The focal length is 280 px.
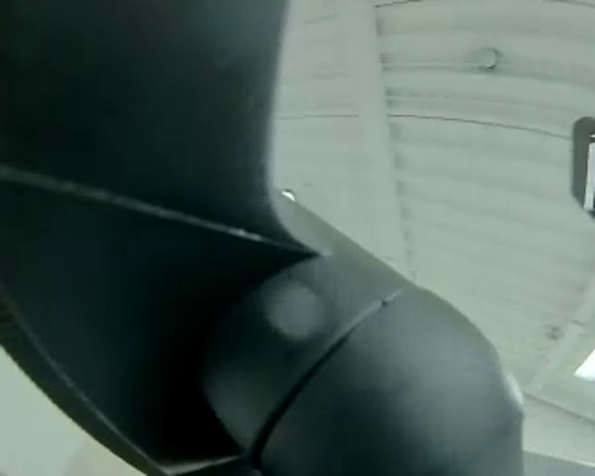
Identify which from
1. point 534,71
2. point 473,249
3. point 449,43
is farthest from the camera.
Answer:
point 473,249

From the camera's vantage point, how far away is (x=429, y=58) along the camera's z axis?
145.7 centimetres

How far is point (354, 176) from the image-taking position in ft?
8.09

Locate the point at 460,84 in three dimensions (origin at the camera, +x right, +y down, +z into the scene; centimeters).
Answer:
(87.1, -95.4, 139.9)

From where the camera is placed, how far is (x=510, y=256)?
1.66m

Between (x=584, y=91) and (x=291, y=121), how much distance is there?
225.5 cm

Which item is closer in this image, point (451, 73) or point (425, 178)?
point (451, 73)

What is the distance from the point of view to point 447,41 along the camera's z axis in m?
1.32

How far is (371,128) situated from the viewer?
196.8 centimetres

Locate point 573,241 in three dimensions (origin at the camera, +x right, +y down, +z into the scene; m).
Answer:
(1.704, -0.066, 1.221)

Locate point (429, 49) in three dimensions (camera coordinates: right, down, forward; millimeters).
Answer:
(677, -1156, 1426)

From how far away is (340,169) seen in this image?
2551 mm

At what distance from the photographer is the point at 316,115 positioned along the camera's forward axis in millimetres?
2392

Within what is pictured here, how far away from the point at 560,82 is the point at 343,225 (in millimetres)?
2277

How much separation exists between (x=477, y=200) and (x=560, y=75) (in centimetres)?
96.8

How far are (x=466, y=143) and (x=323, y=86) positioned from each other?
1184mm

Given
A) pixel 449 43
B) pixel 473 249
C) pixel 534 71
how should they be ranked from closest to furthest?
1. pixel 534 71
2. pixel 449 43
3. pixel 473 249

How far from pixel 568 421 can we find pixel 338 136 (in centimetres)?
370.8

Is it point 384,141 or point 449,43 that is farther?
point 384,141

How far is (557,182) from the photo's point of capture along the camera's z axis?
3.905 ft

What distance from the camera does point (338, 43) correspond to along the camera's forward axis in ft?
6.04

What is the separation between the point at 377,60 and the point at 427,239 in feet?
4.71

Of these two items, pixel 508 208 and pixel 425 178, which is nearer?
pixel 508 208
